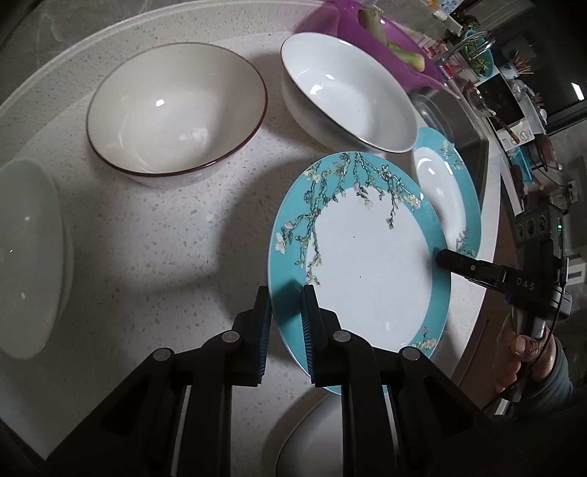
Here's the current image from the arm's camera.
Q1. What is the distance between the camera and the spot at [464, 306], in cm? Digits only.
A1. 28.6

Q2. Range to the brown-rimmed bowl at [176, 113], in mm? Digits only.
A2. 164

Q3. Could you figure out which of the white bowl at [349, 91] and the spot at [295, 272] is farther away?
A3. white bowl at [349, 91]

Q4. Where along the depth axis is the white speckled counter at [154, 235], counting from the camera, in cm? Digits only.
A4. 14.7

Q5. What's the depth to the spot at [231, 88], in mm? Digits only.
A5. 166

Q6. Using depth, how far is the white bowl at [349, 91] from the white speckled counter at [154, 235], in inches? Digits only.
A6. 11.5

